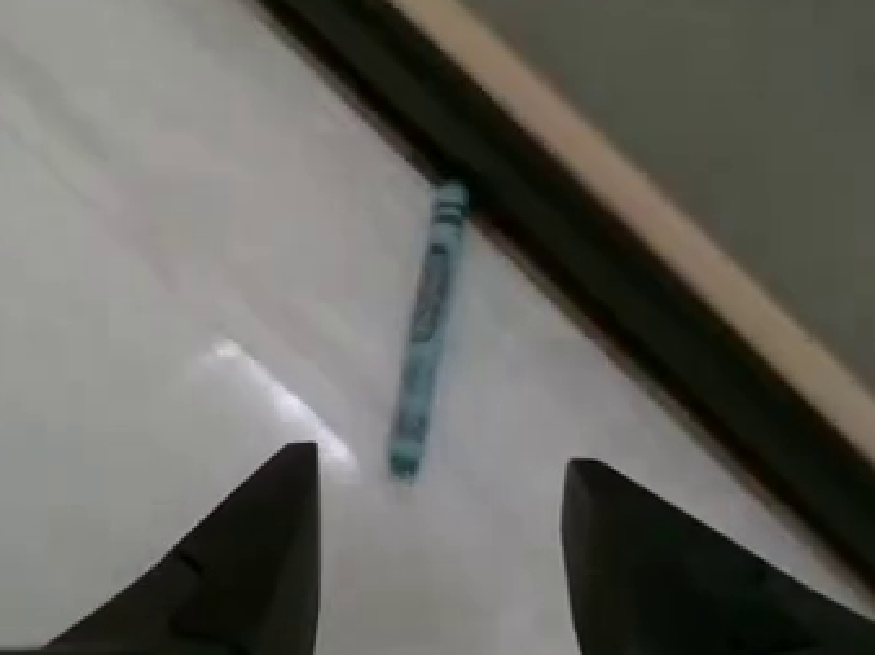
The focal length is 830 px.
| lateral and vertical end effector move to the dark frame rail near (568, 221) | 2 inches to the right, then 0 inches up. |
| gripper advance to level with the dark frame rail near (568, 221) | 6 inches. |
| jaw tips to the single teal-blue crayon near (420, 363) forward along the tool axis | 5 inches. |
